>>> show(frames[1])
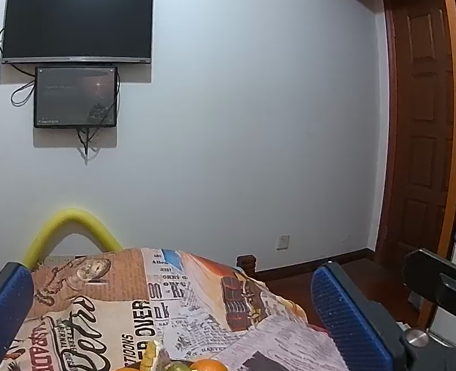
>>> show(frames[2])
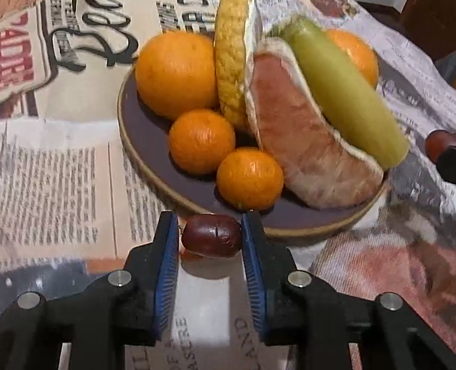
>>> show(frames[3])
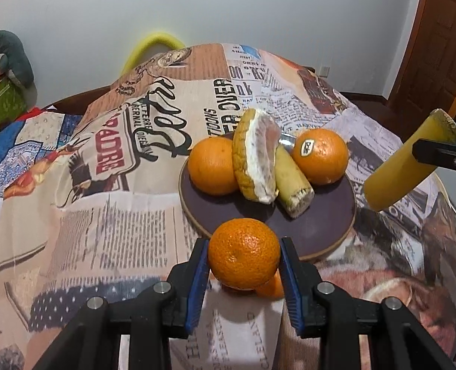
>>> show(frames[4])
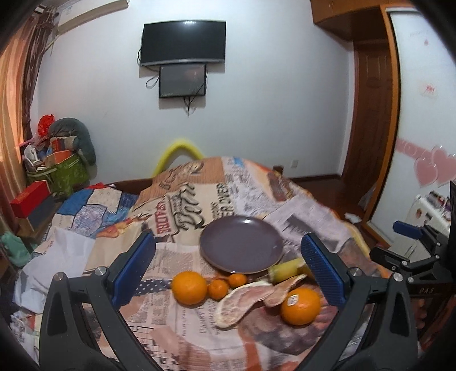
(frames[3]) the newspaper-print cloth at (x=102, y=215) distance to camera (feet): 0.7
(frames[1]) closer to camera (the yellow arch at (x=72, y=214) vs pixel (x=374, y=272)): yellow arch at (x=72, y=214)
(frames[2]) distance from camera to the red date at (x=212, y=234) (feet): 0.4
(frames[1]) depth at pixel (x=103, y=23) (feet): 4.6
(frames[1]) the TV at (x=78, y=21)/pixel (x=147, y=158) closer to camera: TV at (x=78, y=21)
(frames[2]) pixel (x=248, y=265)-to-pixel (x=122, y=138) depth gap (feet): 0.3
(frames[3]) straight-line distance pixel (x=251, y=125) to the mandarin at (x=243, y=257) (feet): 0.5
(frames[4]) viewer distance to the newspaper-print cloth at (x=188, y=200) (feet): 1.9
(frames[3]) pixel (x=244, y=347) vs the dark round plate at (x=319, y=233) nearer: pixel (x=244, y=347)
